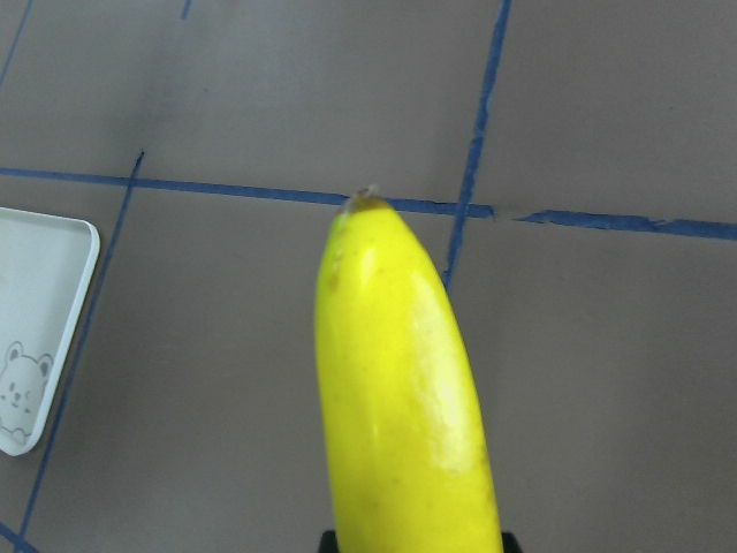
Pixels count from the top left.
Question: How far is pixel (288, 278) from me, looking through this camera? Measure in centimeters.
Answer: 46.8cm.

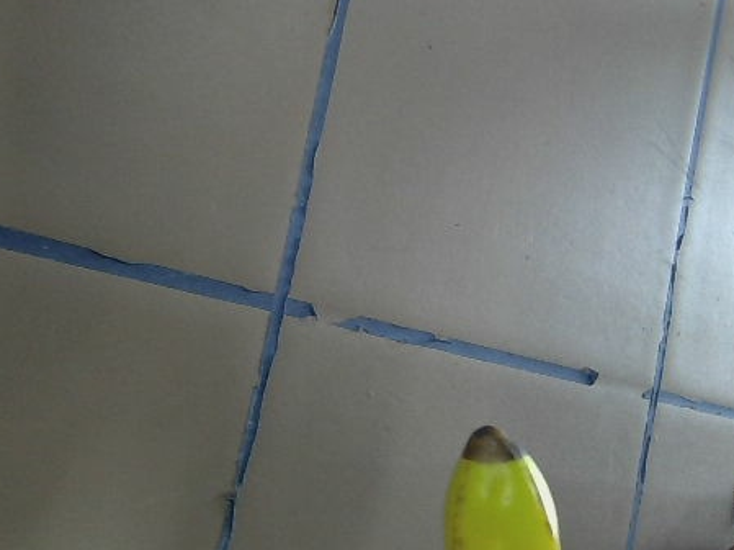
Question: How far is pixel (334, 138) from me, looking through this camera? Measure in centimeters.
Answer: 45.2cm.

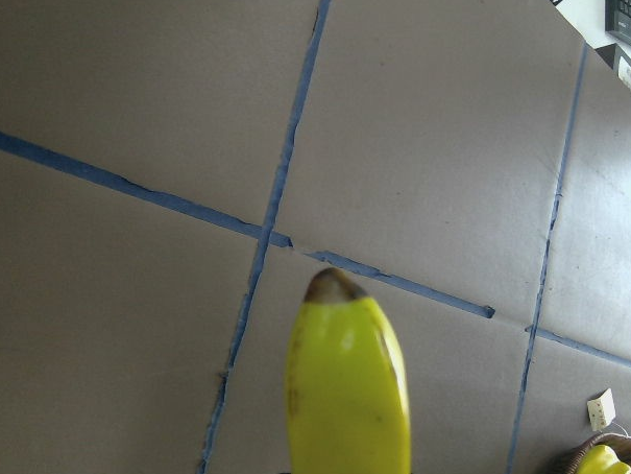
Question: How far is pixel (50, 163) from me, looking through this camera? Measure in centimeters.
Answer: 29.2cm.

